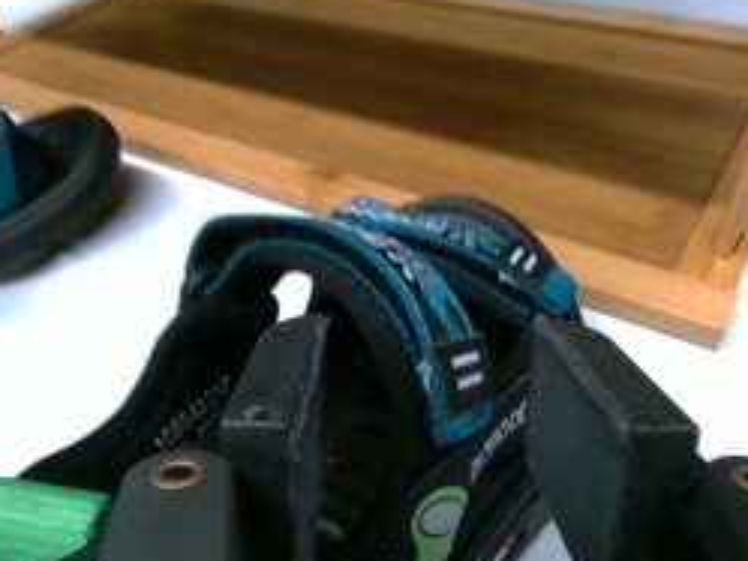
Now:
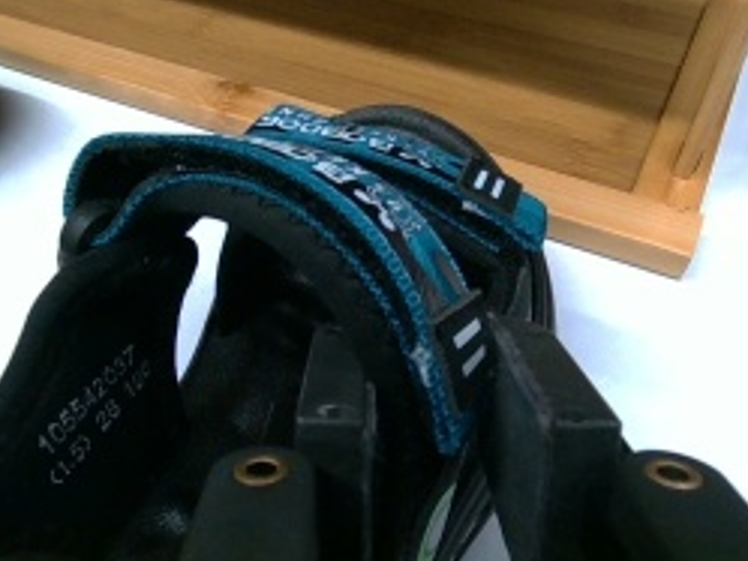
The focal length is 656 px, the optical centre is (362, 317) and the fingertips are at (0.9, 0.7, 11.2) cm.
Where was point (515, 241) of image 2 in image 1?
[541, 306]
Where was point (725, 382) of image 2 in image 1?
out of view
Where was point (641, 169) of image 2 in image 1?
[683, 249]
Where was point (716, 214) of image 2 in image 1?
out of view
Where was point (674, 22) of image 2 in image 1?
[725, 116]
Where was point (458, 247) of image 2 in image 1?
[493, 309]
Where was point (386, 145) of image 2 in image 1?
[439, 228]
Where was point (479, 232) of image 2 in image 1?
[512, 298]
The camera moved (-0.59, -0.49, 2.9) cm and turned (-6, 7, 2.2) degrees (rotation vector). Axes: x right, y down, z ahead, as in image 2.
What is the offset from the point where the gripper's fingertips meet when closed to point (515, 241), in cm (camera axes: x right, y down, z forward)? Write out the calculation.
In image 1: (541, 306)
Lens distortion: small
Without the rotation = (541, 306) rotated by (6, -7, -2.2) degrees = (456, 233)
Disparity in x = 456 - 515 = -59 px
Pixels from centre = 456 - 362 = 94 px
Depth = (focal length * move right - pixels from centre * move ahead) / disparity = (656 * (-0.59) - 94 * 2.9) / (-59) = (-387.04 - 272.6) / (-59) = -659.64 / (-59) = 11.2 cm
Right of the camera = (x - centre x) * depth / focal length = (515 - 362) * 11.2 / 656 = 2.6 cm
Down from the camera = (y - centre y) * depth / focal length = (241 - 317) * 11.2 / 656 = -1.3 cm
Offset = (right, down, depth) - fingertips = (2.6, -1.3, 11.2) - (0.9, 0.7, 11.2) = (1.7, -2.0, 0.0) cm
Between the fingers? no
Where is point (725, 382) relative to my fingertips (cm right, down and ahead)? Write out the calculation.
In image 1: out of view, so can't triangulate
Depth ≈ 16.7 cm
Right of the camera = (x - centre x) * depth / focal length = (725 - 362) * 16.7 / 656 = 9.2 cm
Down from the camera = (y - centre y) * depth / focal length = (382 - 317) * 16.7 / 656 = 1.7 cm
Offset = (right, down, depth) - fingertips = (9.2, 1.7, 16.7) - (0.9, 0.7, 11.2) = (8.3, 1.0, 5.5) cm
Between the fingers? no
